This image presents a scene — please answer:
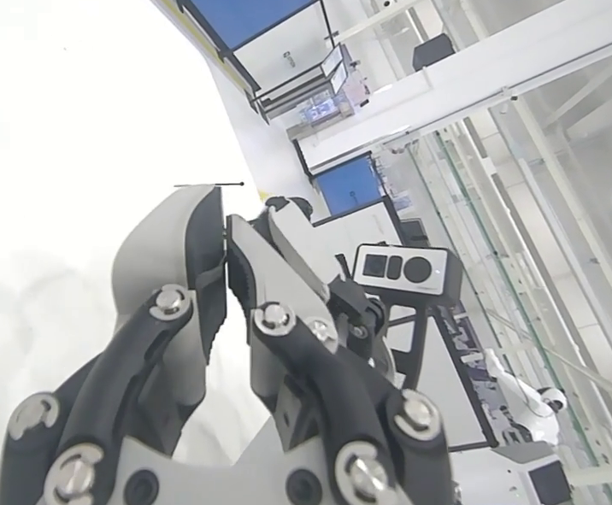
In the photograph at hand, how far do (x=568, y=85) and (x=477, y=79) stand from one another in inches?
50.75

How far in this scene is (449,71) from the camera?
12.296 ft

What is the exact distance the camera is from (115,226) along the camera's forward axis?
0.889ft

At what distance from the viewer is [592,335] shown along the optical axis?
5155 millimetres

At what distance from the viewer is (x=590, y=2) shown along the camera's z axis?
2901mm

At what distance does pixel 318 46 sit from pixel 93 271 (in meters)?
4.16

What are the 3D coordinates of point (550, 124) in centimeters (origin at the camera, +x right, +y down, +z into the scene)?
(257.8, -141.8, 470.3)

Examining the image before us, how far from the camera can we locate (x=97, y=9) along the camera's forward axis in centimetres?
34.0

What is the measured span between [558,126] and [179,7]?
413.4 cm

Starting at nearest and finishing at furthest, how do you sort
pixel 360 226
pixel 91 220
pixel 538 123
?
pixel 91 220, pixel 360 226, pixel 538 123

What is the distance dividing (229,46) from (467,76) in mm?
2114

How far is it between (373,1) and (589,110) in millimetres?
2474

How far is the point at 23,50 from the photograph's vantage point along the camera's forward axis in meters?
0.22

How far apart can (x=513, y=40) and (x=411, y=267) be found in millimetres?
3745

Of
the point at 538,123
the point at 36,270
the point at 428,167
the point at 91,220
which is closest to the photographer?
the point at 36,270

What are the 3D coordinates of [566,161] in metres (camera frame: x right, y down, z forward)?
(2.713, -1.016, 4.731)

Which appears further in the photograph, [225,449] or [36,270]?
[225,449]

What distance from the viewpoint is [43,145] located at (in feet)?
0.72

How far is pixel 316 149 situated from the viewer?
4665mm

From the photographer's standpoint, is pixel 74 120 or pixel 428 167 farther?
pixel 428 167

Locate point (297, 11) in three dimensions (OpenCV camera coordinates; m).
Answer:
(-0.059, -2.033, 3.144)

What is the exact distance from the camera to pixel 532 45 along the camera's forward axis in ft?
10.49

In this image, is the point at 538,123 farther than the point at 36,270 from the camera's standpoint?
Yes
